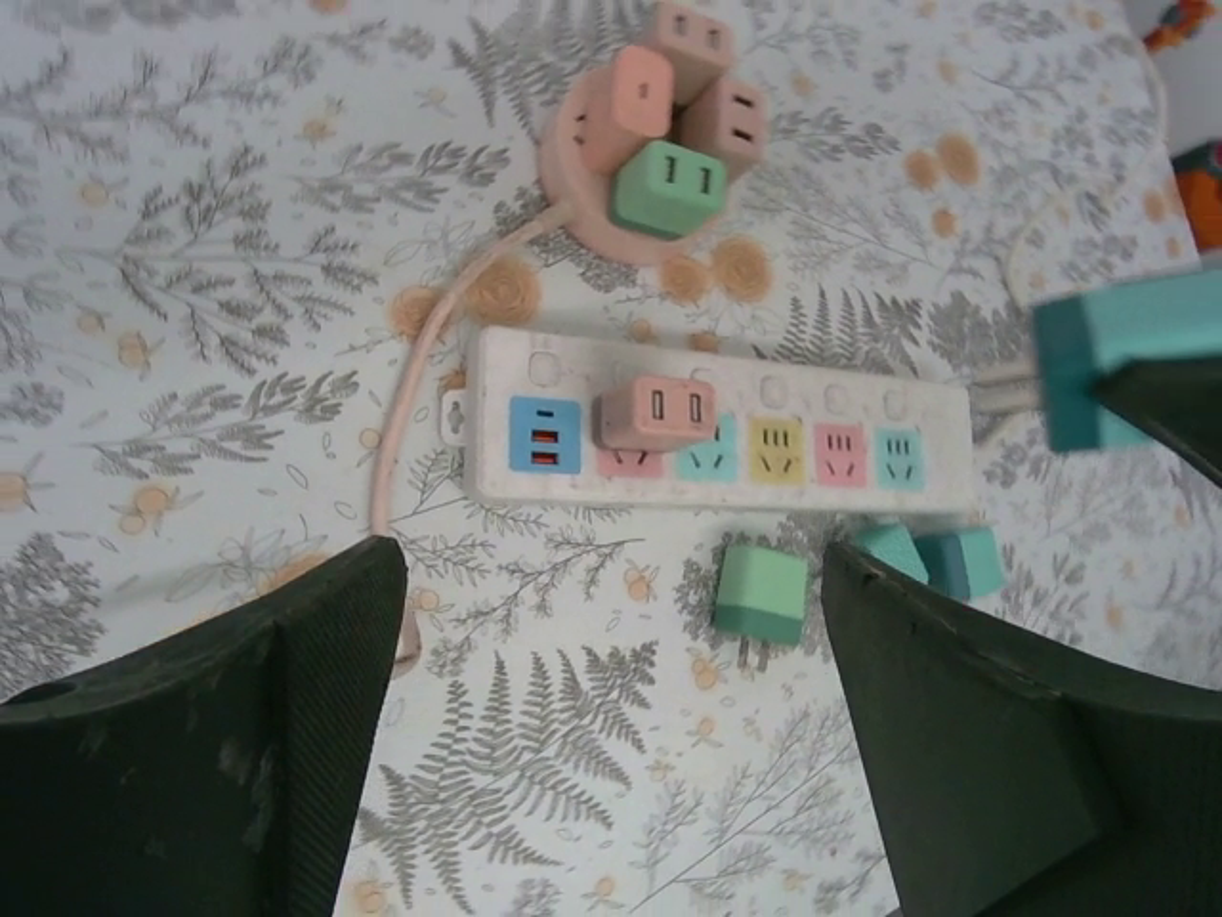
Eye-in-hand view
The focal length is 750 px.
- If a slot were just wide enough for the dusty-pink cube at (659, 411) to pass through, could the white power strip pass through it too?
- no
- From the point of view of a person staring straight into this camera, is the white power strip toward their right or left?
- left
